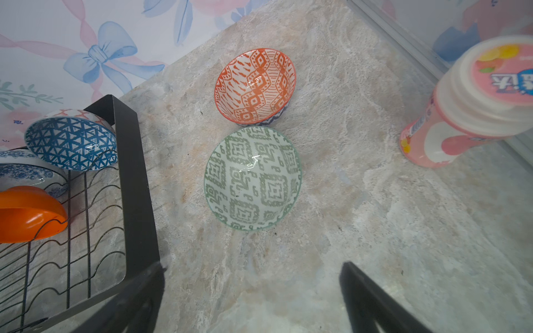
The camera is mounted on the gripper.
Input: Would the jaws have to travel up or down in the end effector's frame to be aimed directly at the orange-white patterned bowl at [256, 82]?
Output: up
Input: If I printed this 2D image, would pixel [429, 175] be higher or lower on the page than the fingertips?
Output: Higher
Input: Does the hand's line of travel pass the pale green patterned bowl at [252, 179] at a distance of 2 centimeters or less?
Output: Nope
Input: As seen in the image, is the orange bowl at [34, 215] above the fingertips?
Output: Yep
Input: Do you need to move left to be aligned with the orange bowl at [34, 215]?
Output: Yep
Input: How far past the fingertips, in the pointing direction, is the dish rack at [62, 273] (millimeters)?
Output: 150
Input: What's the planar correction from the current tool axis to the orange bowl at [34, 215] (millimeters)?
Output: left by 354, then down by 116
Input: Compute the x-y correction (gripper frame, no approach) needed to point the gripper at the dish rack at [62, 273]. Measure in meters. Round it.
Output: left by 0.32, then down by 0.21
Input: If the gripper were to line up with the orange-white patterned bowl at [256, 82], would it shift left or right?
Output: right
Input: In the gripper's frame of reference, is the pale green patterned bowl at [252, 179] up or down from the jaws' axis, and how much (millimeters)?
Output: down by 49
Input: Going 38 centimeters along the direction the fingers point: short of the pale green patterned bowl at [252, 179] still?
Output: Nope
